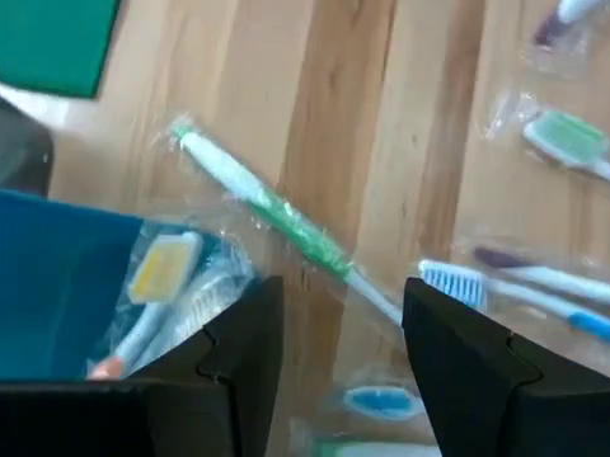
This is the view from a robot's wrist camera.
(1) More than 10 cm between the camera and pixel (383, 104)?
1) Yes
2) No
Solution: 1
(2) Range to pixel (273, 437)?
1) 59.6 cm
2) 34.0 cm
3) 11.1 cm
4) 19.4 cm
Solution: 4
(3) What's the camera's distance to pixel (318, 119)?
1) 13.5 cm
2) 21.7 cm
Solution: 2
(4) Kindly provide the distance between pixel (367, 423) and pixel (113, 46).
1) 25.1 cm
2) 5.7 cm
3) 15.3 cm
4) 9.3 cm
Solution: 1
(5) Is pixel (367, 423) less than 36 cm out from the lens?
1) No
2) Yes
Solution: 2
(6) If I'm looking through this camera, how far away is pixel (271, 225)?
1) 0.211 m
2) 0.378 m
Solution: 1
